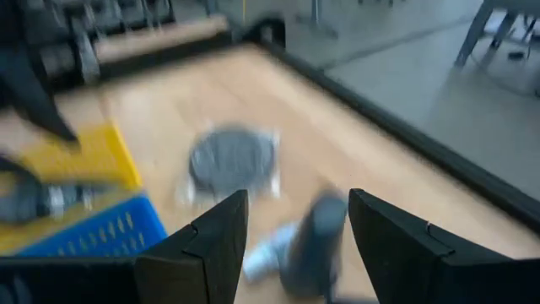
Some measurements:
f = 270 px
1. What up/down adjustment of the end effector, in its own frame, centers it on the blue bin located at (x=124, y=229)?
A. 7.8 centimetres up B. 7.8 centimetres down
B
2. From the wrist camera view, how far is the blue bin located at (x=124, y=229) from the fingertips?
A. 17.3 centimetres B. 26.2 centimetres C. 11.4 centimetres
A
